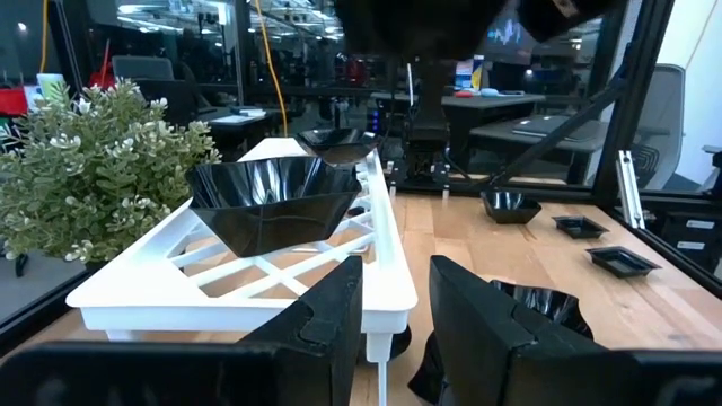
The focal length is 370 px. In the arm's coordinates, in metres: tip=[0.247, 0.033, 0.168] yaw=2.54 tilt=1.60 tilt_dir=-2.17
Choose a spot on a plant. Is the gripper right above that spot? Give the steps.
Plant: at (96, 165)
Spot straight below the gripper: below the image
Offset right in the image: about -0.207 m
Offset up in the image: about 0.161 m
Image right, in the arm's axes = (cos(yaw), sin(yaw)) = (cos(2.54), sin(2.54)) = (-0.824, 0.566)
Image up, in the arm's axes = (-sin(yaw), cos(yaw)) = (-0.566, -0.824)
Move = offset right * image right + offset up * image up = -0.207 * (-0.824, 0.566) + 0.161 * (-0.566, -0.824) = (0.079, -0.250) m
New position = tip + move = (0.247, 0.033) + (0.079, -0.250) = (0.326, -0.217) m
Distance to move = sqrt(0.079^2 + (-0.250)^2) = 0.262 m
Lined up (within 0.02 m)? 0.262 >= 0.02, so no
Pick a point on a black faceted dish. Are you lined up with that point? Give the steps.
Black faceted dish: at (299, 199)
Spot straight below the gripper: below the image
Offset right in the image: about -0.045 m
Offset up in the image: about 0.085 m
Image right, in the arm's axes = (cos(yaw), sin(yaw)) = (cos(2.54), sin(2.54)) = (-0.824, 0.566)
Image up, in the arm's axes = (-sin(yaw), cos(yaw)) = (-0.566, -0.824)
Move = offset right * image right + offset up * image up = -0.045 * (-0.824, 0.566) + 0.085 * (-0.566, -0.824) = (-0.011, -0.096) m
New position = tip + move = (0.247, 0.033) + (-0.011, -0.096) = (0.236, -0.063) m
Distance to move = sqrt((-0.011)^2 + (-0.096)^2) = 0.097 m
Lined up (within 0.02 m)? 0.097 >= 0.02, so no
